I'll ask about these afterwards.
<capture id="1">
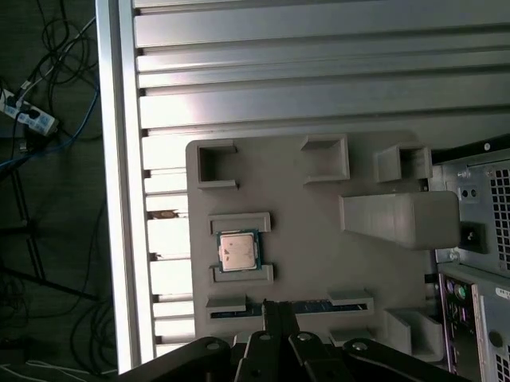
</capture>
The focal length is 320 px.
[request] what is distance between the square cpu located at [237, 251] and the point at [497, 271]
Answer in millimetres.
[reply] 205 millimetres
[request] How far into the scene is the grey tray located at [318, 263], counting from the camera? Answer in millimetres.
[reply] 294 millimetres
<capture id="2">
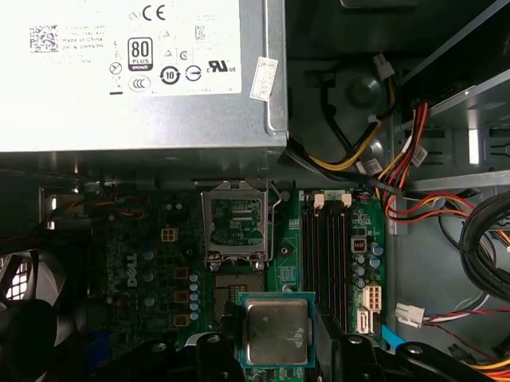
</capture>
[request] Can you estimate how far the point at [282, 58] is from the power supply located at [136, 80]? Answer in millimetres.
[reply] 52 millimetres
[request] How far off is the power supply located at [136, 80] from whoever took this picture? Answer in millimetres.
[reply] 110 millimetres
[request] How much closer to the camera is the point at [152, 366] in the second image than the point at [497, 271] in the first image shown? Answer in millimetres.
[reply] 146 millimetres
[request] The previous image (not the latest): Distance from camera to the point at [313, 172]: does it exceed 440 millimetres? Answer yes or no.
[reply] no
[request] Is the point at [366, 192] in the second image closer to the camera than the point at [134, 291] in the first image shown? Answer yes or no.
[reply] yes
